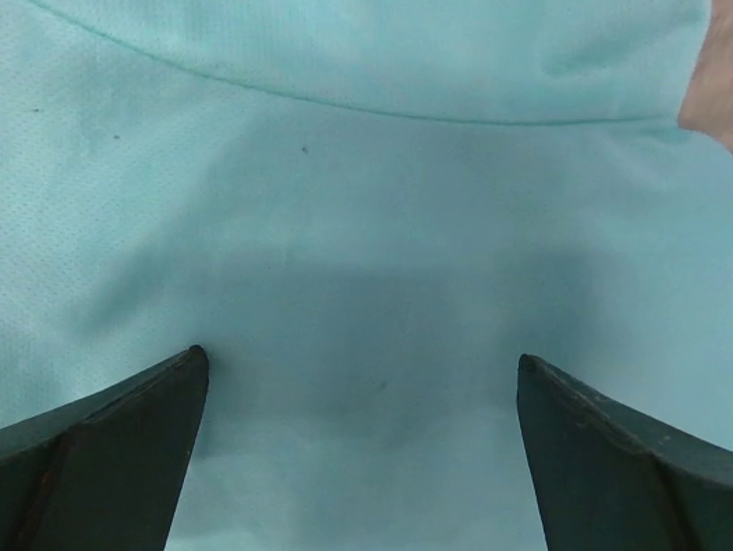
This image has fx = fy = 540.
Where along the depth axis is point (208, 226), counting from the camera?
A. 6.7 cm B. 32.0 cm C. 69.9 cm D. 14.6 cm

D

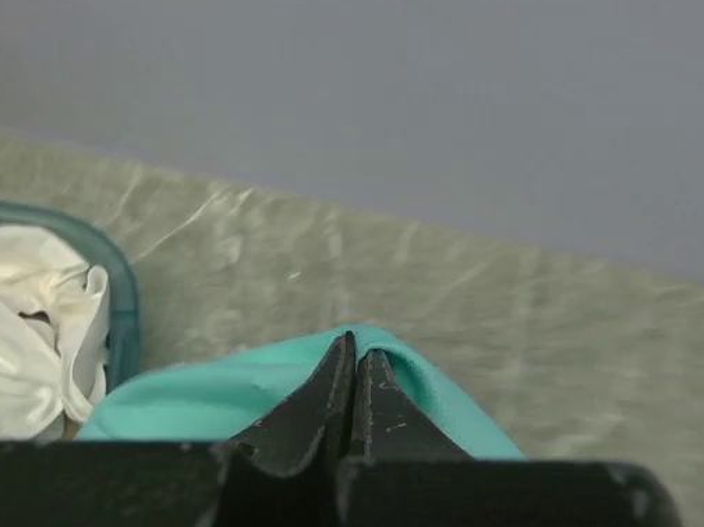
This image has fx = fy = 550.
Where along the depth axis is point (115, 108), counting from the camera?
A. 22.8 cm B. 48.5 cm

B

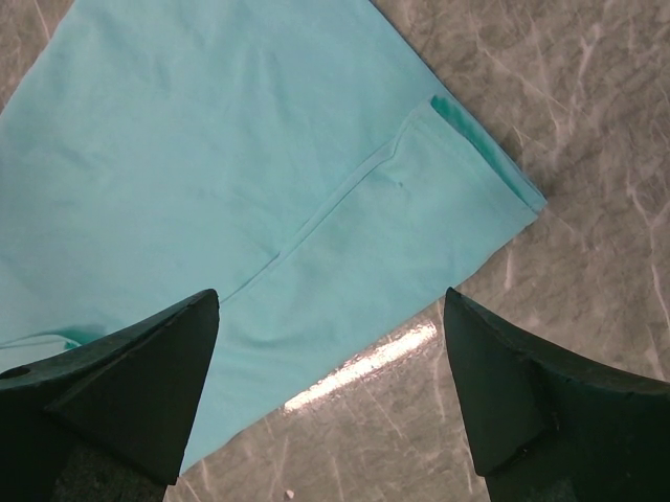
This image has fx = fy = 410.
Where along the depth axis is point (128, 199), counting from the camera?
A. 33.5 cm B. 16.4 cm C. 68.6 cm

A

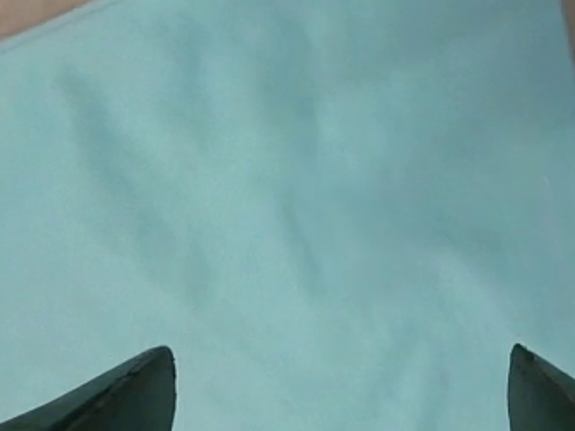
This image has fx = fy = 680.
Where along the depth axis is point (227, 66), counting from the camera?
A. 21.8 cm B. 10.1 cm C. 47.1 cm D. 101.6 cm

A

